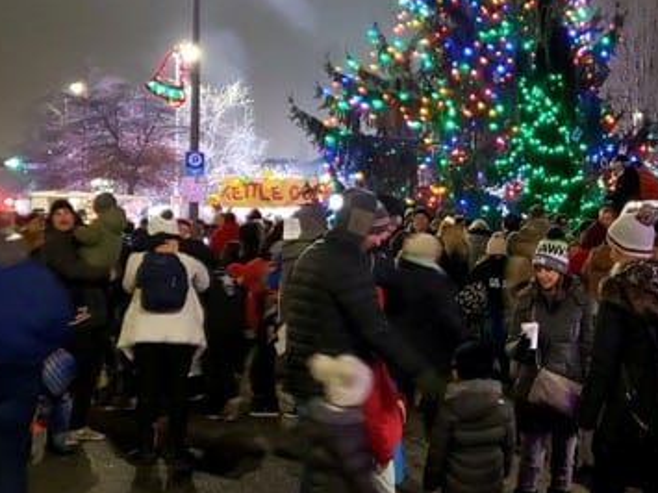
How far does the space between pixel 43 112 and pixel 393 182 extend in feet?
137

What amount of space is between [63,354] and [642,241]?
338 cm

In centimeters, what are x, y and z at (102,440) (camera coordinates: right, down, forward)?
(-180, 156, 988)

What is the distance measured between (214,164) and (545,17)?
135 feet

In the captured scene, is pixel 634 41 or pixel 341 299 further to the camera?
pixel 634 41

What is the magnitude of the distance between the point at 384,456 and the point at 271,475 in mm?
3169

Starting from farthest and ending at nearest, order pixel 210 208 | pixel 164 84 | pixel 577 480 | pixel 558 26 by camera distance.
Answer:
pixel 210 208 > pixel 164 84 > pixel 558 26 > pixel 577 480

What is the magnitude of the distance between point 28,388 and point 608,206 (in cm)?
723

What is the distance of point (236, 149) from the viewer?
62.5 meters

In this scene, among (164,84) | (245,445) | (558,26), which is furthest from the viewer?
(164,84)

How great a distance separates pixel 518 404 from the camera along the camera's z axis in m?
6.66

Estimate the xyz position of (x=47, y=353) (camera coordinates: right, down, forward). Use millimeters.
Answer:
(-1384, 520, 6079)

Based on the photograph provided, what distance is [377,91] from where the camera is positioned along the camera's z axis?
25375mm

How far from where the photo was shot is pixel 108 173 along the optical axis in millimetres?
59283

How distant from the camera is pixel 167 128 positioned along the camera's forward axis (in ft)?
195

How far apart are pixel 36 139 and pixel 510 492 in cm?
5928

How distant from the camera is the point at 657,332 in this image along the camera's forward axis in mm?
5025

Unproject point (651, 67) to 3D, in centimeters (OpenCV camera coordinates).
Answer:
(955, -530, 3329)

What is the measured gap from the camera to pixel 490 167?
2288 centimetres

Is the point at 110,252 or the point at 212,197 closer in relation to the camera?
the point at 110,252

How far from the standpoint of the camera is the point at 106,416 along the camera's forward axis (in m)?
11.2

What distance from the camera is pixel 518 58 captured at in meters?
22.4

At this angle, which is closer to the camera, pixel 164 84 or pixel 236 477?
pixel 236 477
